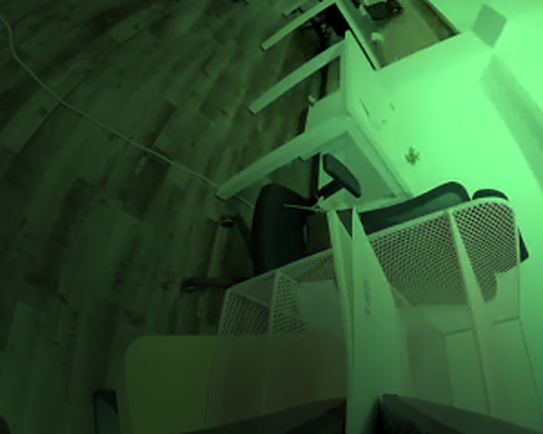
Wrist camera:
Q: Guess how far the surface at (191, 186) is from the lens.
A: approx. 1271 mm
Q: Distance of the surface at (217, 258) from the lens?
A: approx. 1223 mm
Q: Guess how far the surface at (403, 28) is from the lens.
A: approx. 2446 mm
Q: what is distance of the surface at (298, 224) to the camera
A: approx. 980 mm
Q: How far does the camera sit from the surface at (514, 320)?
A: approx. 274 mm
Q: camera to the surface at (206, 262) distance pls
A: approx. 1180 mm
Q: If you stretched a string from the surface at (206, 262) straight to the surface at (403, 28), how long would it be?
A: approx. 2982 mm
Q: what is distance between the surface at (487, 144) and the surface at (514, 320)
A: approx. 1268 mm
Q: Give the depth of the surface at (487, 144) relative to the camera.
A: approx. 1129 mm
